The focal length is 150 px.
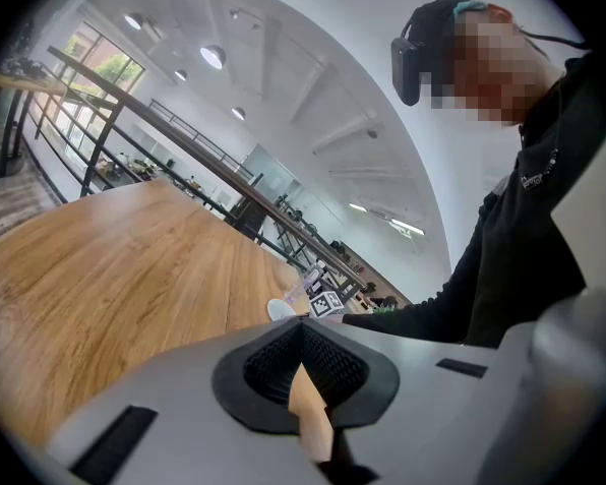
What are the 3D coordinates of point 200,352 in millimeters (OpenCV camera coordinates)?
(-56, 60, 64)

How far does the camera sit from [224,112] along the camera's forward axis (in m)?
3.571

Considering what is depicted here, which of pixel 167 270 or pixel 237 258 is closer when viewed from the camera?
pixel 167 270

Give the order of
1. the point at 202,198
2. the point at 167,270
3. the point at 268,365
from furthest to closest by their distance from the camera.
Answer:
the point at 202,198
the point at 167,270
the point at 268,365

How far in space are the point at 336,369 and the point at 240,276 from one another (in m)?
0.558

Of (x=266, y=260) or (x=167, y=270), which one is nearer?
(x=167, y=270)

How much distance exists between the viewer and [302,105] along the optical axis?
282.1cm

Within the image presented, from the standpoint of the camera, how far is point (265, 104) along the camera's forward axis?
343.6 centimetres

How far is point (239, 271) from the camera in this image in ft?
1.895

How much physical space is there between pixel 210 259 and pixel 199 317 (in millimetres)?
241

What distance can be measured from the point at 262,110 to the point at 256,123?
1.400ft

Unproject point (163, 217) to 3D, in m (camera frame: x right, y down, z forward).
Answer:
(-0.504, -0.096, 0.442)

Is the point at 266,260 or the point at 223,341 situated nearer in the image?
the point at 223,341

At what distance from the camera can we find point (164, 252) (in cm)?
35.1

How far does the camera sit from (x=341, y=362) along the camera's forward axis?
0.071 meters

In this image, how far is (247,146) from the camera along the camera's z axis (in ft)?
14.145

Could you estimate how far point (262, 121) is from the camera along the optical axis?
378.6 centimetres

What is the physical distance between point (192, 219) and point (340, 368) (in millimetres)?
743

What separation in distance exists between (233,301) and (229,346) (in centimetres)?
42.1

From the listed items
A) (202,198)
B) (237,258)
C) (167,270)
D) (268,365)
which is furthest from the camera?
(202,198)

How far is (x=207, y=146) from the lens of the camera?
12.763 feet

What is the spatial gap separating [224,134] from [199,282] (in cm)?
535.0

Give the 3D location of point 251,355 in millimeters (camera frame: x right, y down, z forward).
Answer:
(-27, 60, 68)
